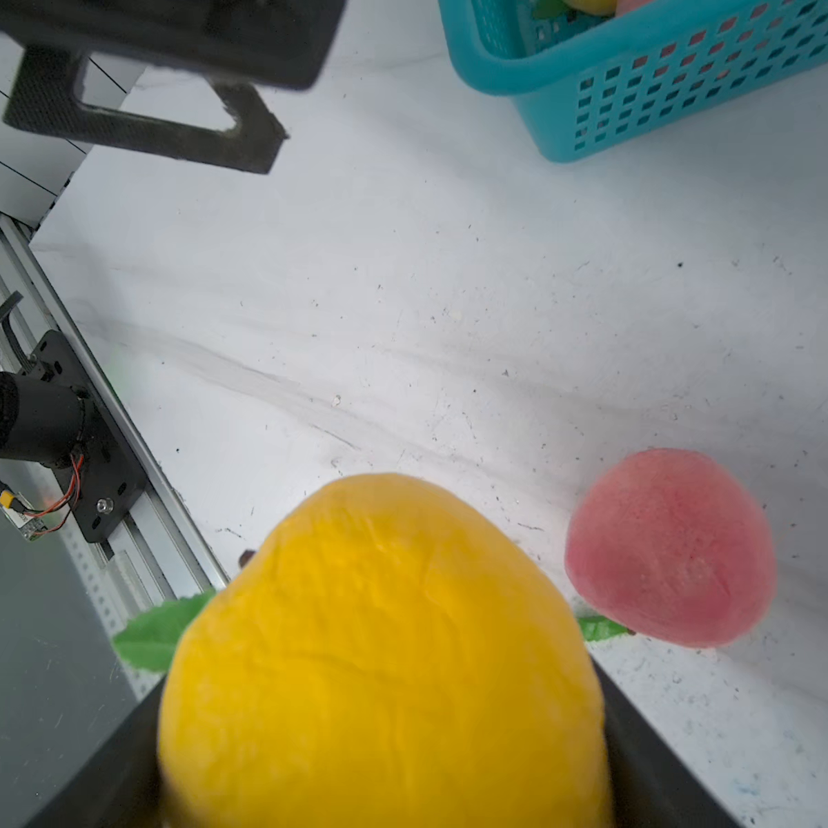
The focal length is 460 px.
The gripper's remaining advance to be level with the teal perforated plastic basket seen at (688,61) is 7.3 inches.
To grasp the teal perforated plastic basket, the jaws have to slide right.
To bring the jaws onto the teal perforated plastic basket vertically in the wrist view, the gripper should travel 5.0 inches up.
